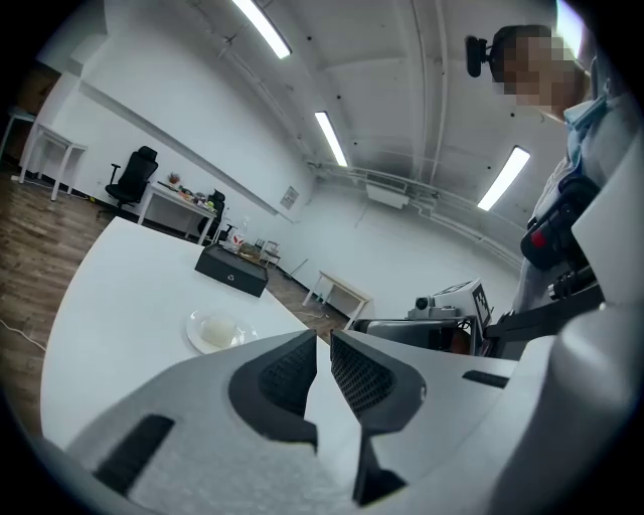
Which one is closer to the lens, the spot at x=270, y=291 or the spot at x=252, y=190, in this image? The spot at x=270, y=291.
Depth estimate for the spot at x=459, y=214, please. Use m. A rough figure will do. 2.4 meters from the camera.
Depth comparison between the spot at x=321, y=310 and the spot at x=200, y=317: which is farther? The spot at x=321, y=310 is deeper.
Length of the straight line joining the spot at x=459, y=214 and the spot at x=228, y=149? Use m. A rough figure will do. My estimate is 4.6 meters.
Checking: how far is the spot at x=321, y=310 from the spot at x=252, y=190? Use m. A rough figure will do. Estimated: 2.9 meters.
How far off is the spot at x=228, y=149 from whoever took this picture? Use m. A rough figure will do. The camera is 2.1 meters from the spot at x=228, y=149.
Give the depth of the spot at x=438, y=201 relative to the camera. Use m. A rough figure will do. Approximately 2.5 meters.
